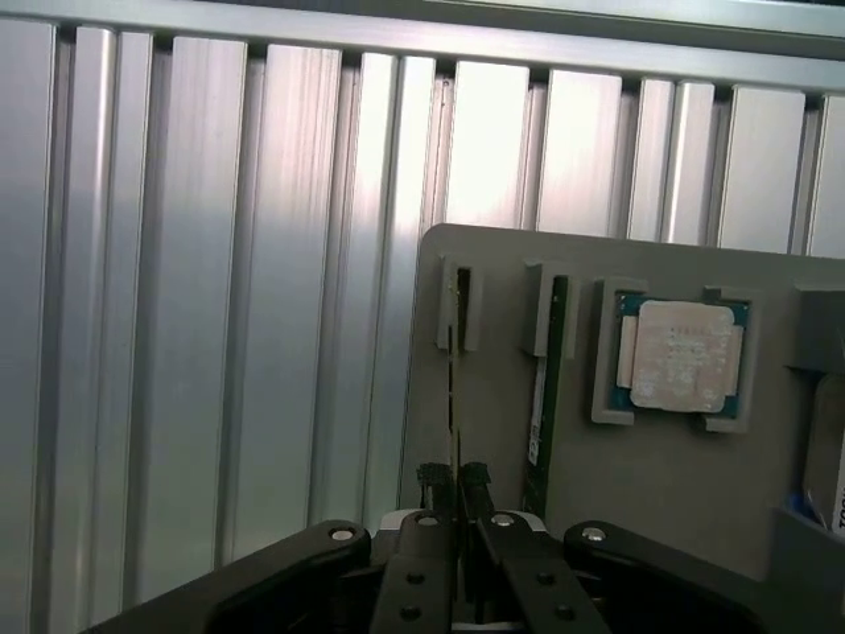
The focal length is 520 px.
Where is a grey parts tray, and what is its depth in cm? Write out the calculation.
Location: (696, 482)
Opposite edges: (410, 381), (808, 419)
Span in the image = sqrt((808 - 410)**2 + (419 - 381)**2) = 400 px
True span ~ 17.0 cm
Distance from the camera = focal length * true span / span in the image = 520 * 17.0 / 400 = 22.1 cm
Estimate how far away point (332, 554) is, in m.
0.093
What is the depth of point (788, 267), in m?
0.217
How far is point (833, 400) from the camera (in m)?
0.201
